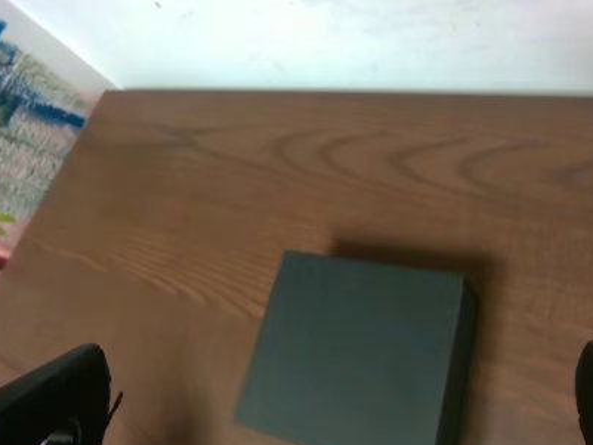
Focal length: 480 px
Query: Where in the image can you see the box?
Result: (340, 422)
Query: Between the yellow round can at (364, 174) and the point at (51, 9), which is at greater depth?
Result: I can't tell, because I don't see any yellow round can.
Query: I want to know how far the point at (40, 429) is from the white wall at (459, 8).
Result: 56.3 cm.
